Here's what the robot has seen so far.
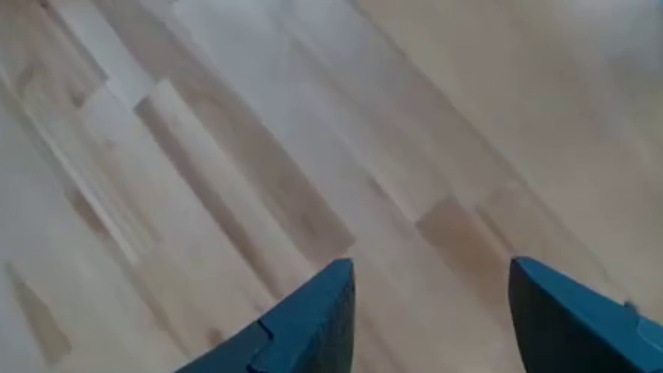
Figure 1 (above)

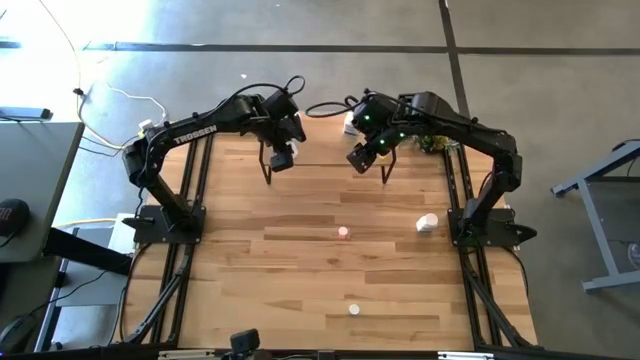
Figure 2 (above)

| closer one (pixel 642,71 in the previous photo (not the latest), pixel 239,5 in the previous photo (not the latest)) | pixel 642,71 in the previous photo (not the latest) |
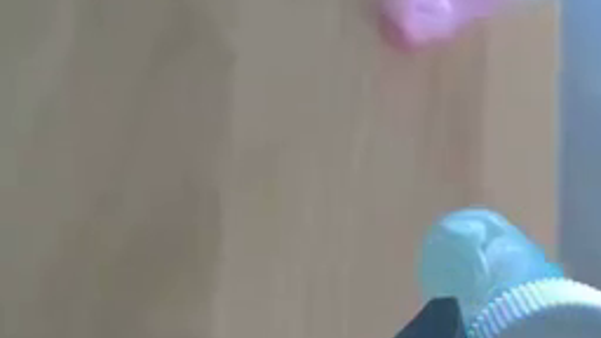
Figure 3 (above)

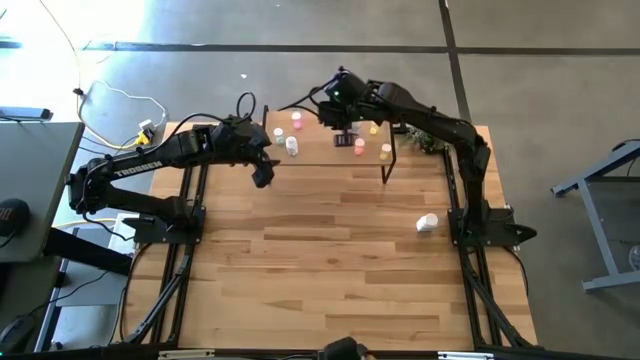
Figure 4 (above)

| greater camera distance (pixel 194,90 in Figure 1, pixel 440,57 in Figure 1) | pixel 194,90 in Figure 1 |
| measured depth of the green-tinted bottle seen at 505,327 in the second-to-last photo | 9.1 cm |
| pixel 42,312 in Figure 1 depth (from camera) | 48.0 cm |
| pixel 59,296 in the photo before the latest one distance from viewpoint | 19.7 cm |
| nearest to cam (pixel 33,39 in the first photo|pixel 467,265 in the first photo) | pixel 467,265 in the first photo |
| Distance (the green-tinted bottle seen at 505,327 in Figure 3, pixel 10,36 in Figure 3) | 15.2 cm |
